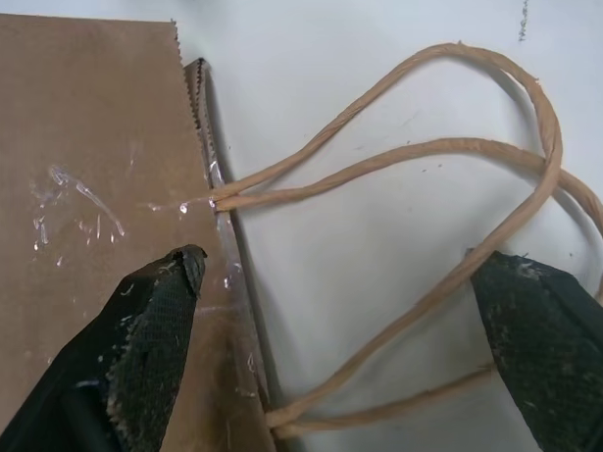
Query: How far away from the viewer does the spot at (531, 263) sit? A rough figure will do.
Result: 3 in
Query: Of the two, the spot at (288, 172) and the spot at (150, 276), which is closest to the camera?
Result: the spot at (150, 276)
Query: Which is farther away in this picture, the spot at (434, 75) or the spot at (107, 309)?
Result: the spot at (434, 75)
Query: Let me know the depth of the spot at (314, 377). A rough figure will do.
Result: 4 in
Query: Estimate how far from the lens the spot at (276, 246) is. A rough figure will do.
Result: 5 in
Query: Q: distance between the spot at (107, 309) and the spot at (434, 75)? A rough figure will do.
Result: 4 in
